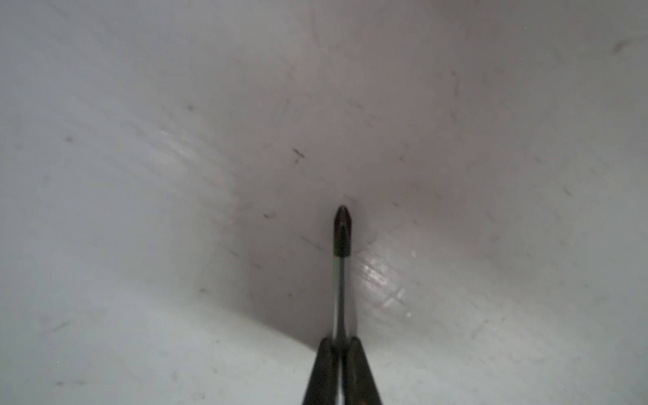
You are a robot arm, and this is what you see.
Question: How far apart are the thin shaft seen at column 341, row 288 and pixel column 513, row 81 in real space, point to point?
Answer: ~69 millimeters

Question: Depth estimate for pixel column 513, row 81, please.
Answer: ~62 millimeters

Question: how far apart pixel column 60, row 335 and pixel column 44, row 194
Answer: ~47 millimeters

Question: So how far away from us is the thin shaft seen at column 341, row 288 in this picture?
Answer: ~86 millimeters

